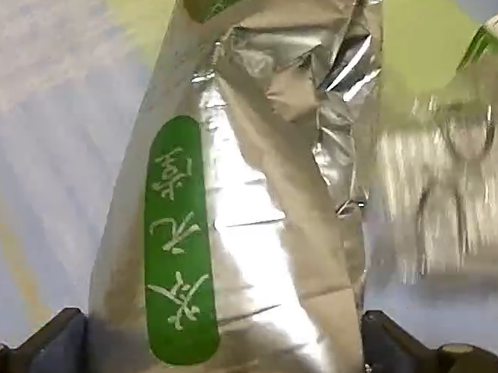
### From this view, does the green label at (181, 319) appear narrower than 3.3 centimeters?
Yes

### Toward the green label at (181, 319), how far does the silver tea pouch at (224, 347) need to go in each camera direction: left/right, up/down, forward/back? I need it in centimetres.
0.9 centimeters left / 0.5 centimeters up / 0.3 centimeters forward

